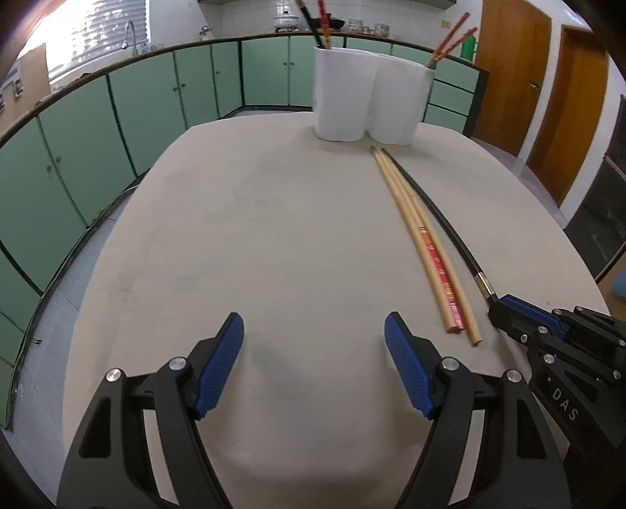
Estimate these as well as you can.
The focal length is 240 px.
Which is the more faraway one, the black chopstick at (442, 219) or the spot at (131, 273)? Answer in JSON. Answer: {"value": "black chopstick at (442, 219)"}
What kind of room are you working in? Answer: A kitchen
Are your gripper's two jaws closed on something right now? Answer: No, the two jaws are apart with nothing between them.
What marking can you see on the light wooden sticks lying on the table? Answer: There is a red section with white markings on one of them.
Along the viewing direction, how far away is the tan chopsticks at (422, 242)? Use centimeters. Answer in JSON. Answer: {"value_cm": 16.8}
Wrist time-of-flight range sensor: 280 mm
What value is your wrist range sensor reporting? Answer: 280 mm
